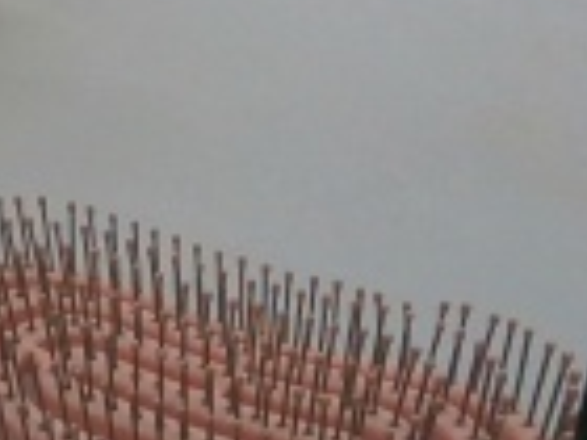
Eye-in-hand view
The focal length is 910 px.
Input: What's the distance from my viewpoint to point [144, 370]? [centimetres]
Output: around 17.2 cm
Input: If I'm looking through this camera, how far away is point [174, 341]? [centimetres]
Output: around 18.0 cm
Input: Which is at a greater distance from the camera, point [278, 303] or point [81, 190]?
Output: point [81, 190]
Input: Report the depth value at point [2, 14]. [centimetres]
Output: around 35.4 cm
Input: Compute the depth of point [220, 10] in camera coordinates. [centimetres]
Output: around 36.4 cm
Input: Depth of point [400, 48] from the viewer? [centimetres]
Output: around 33.6 cm
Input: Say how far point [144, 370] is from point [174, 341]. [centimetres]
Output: around 1.0 cm
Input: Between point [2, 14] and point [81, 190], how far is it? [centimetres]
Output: around 14.1 cm
